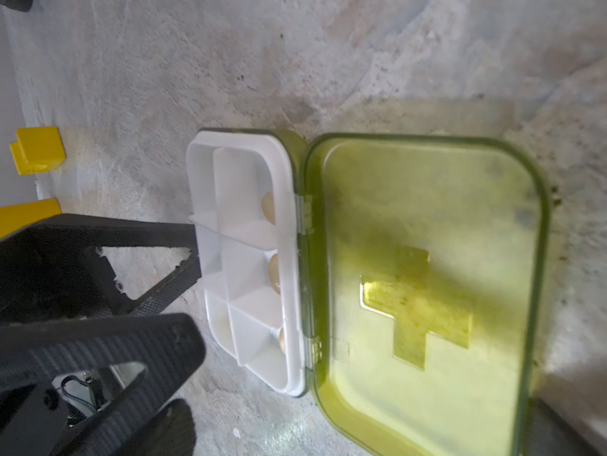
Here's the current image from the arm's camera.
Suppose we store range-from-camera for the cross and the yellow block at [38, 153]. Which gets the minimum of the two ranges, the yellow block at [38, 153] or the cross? the cross
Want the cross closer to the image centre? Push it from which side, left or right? right
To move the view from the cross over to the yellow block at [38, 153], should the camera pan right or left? left
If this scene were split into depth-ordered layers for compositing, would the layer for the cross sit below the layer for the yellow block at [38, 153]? no
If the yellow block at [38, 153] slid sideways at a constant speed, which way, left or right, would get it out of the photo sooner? left
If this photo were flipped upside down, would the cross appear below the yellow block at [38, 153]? no
